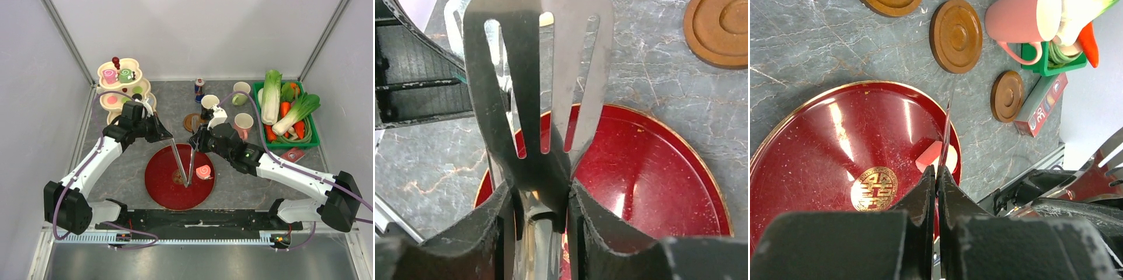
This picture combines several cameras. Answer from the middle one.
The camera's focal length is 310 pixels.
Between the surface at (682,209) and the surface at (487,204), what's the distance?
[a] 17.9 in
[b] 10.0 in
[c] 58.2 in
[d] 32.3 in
b
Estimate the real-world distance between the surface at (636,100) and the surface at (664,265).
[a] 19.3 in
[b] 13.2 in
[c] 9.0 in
b
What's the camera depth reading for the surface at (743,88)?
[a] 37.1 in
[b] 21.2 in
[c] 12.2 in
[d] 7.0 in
c
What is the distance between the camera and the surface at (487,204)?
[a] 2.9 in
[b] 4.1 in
b
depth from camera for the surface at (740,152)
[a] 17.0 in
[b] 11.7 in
b
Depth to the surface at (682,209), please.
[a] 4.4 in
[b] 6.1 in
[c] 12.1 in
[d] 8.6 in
c
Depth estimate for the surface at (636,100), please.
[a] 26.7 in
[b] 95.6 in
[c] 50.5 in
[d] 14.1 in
d
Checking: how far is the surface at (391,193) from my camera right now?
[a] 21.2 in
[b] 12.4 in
a
